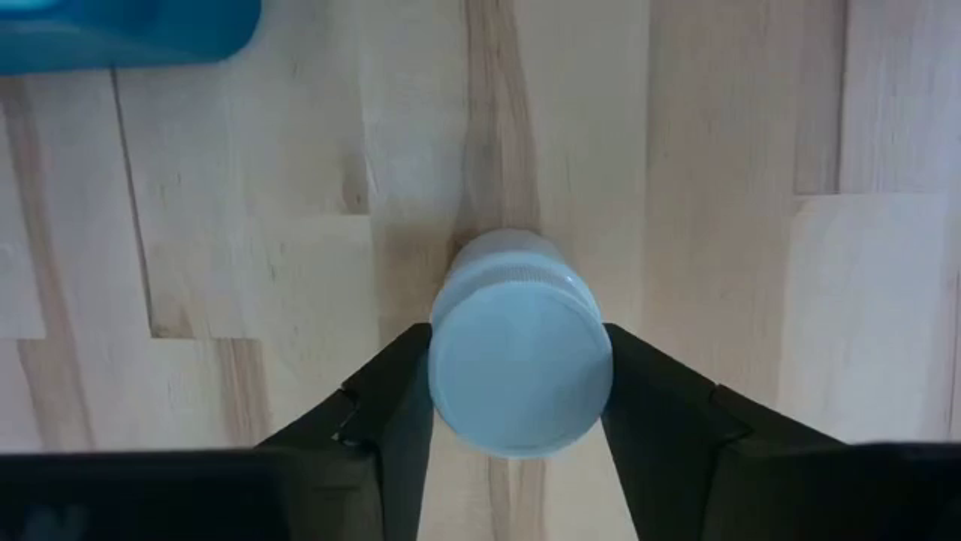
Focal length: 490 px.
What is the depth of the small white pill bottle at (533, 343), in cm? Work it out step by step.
Real size ~ 3.3 cm
Endpoints: (431, 343), (610, 343)
Size in the image = 610 - 431 = 179 px
Depth = focal length * real size / size in the image = 490 * 3.3 / 179 = 9.0 cm
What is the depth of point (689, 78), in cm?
14.7
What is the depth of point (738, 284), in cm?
15.6
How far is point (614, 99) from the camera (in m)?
0.15
